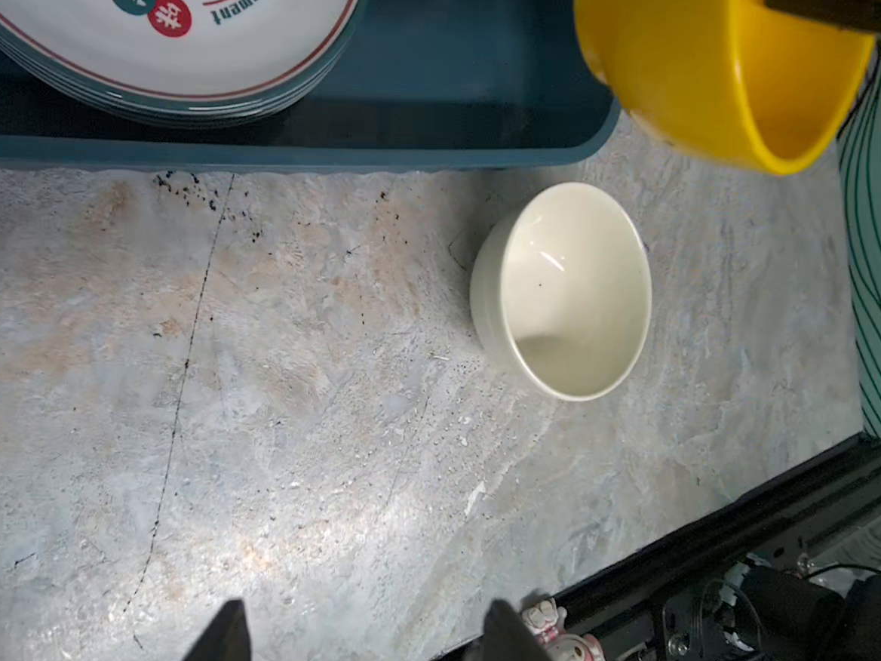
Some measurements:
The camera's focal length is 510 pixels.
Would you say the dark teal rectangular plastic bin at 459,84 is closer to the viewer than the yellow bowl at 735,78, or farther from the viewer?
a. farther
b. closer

a

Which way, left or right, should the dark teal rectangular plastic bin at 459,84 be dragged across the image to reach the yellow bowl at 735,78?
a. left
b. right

b

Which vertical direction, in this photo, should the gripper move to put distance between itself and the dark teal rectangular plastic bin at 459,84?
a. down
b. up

a

